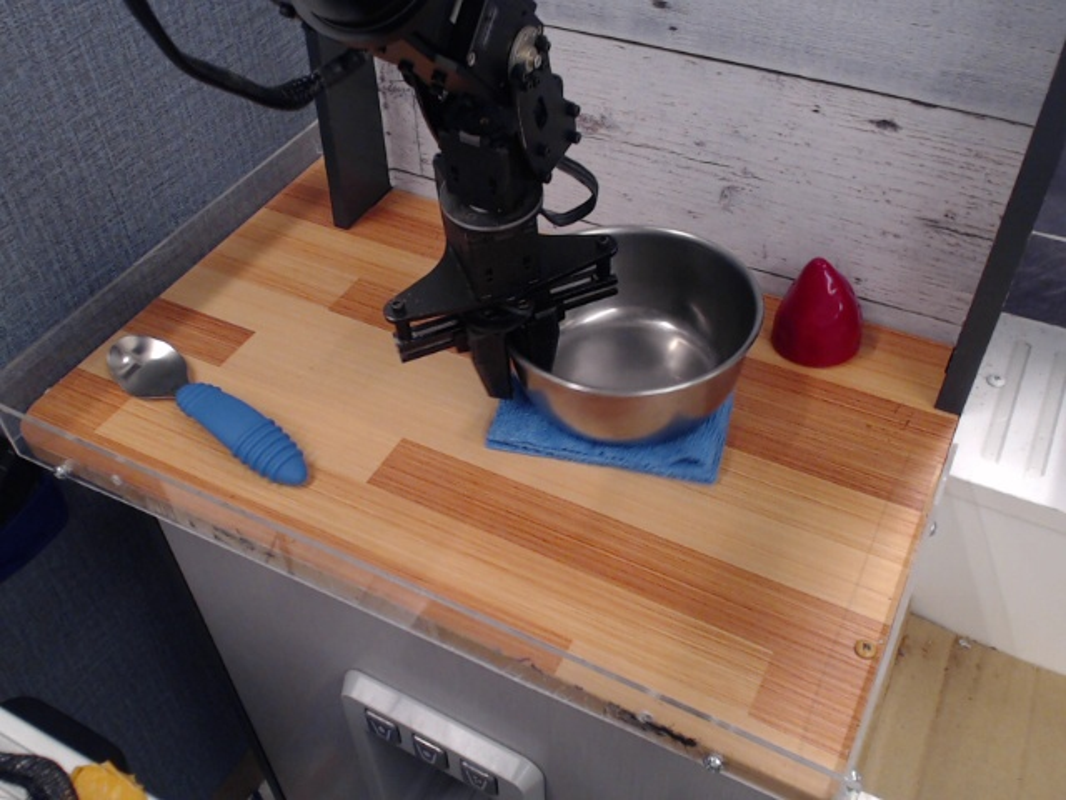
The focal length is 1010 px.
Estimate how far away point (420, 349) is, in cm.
43.3
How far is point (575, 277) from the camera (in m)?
0.447
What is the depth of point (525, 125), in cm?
34.4
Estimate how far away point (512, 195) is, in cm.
37.3
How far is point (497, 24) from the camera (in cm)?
30.8
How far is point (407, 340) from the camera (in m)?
0.429
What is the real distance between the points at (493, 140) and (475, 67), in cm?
4.9
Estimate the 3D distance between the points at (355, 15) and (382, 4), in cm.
0.8
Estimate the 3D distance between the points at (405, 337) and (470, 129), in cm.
10.2
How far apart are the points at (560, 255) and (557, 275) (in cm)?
1.1
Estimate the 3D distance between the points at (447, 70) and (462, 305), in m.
0.125
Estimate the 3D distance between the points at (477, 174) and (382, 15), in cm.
11.4
